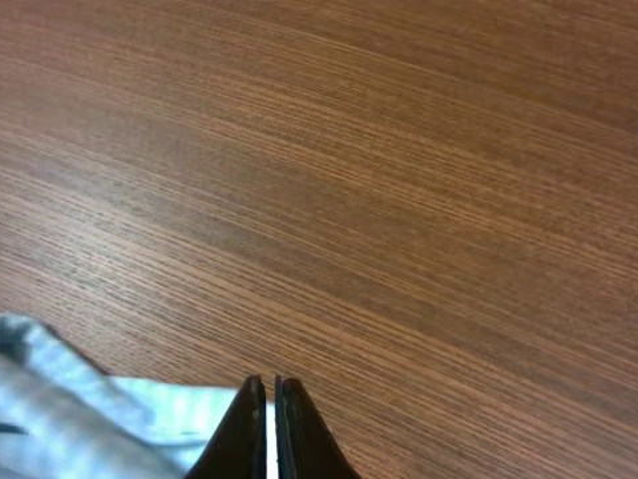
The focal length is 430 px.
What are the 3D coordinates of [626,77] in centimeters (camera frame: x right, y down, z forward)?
(15.5, -8.2, 23.0)

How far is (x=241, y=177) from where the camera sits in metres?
0.212

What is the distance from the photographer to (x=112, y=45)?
24.2 centimetres

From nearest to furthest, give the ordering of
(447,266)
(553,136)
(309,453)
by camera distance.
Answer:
(309,453) → (447,266) → (553,136)

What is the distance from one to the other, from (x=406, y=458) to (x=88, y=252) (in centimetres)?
16.8

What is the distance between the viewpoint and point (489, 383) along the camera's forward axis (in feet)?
0.593

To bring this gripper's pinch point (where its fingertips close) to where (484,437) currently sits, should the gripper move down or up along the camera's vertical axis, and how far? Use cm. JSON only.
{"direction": "down", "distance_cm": 4.3}

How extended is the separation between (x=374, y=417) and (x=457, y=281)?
0.068 m

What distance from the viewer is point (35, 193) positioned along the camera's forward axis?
20.9 centimetres

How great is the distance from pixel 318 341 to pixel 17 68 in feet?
0.768

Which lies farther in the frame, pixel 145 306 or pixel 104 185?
pixel 104 185

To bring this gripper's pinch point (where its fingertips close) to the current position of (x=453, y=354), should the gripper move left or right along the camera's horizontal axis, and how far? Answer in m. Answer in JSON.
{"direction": "right", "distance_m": 0.064}

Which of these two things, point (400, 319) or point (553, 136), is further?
point (553, 136)

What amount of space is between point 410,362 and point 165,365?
104 millimetres

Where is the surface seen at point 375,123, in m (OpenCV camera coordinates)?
(0.028, -0.059, 0.222)

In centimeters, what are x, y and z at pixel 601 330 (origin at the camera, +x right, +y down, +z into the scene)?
(11.6, 3.8, 18.8)

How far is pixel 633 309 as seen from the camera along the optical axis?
191 millimetres

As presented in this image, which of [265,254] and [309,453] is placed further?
[265,254]

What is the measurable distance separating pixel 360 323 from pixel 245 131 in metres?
0.113

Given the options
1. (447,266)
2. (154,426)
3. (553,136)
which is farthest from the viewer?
(553,136)

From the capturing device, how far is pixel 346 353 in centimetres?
18.4

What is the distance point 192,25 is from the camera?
24.6cm

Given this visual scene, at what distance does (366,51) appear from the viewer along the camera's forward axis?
238 mm

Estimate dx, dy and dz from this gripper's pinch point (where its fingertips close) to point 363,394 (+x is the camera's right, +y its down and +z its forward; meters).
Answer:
(0.027, 0.029, 0.084)

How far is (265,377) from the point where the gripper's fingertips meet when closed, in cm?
9.0

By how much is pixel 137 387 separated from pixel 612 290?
0.206 m

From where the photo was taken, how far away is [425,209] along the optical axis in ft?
0.677
